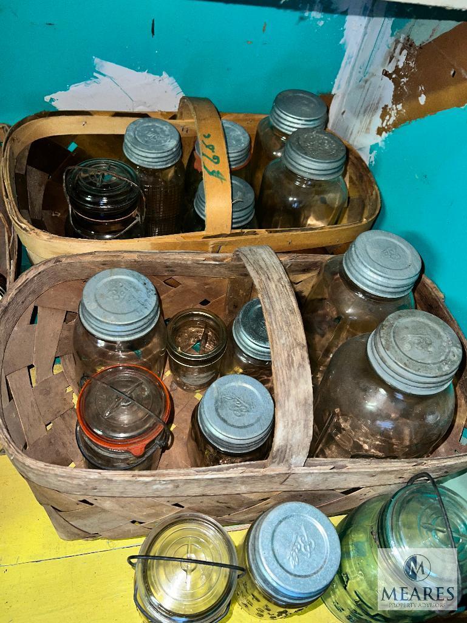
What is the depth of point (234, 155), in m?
0.83
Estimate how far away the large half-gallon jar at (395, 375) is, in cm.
58.4
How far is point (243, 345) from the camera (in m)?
0.69
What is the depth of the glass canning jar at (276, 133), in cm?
84.7
